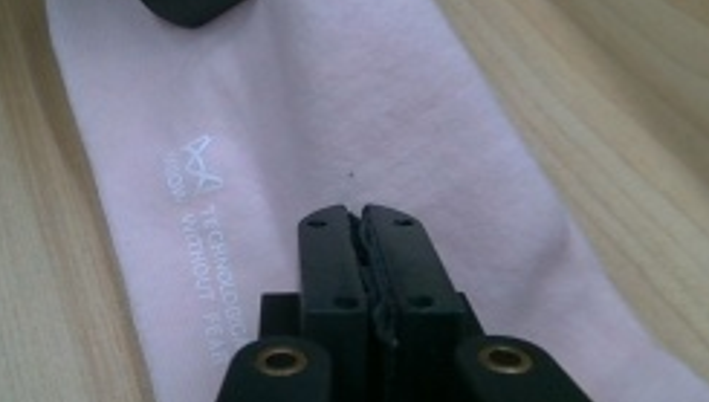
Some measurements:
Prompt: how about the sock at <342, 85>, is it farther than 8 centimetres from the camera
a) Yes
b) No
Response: a

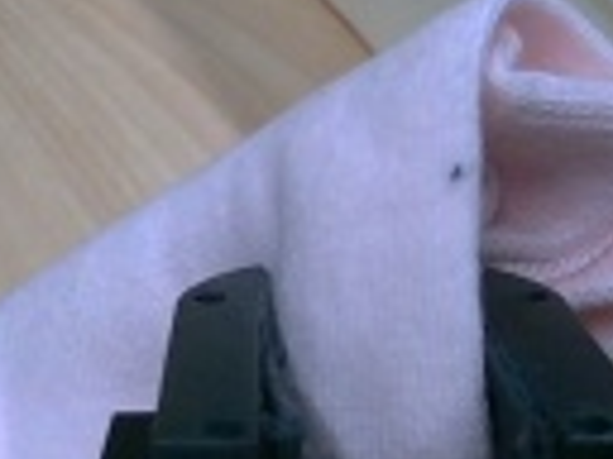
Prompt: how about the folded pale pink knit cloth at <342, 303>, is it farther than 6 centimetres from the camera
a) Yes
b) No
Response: a

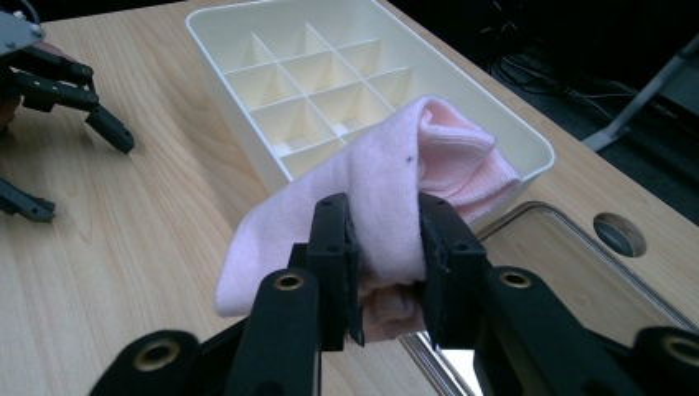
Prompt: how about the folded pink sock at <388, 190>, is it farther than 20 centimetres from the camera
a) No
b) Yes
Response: a

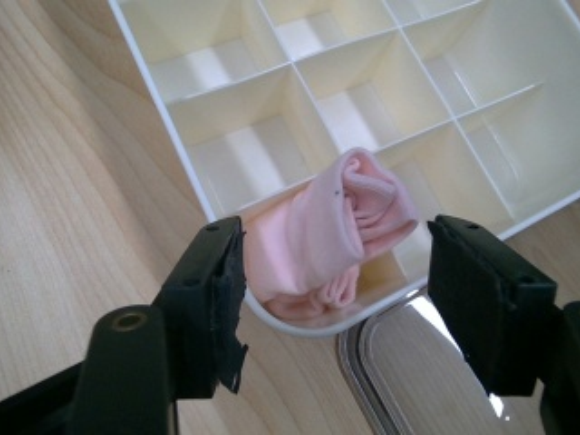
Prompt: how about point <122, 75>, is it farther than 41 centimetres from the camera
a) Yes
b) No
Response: b

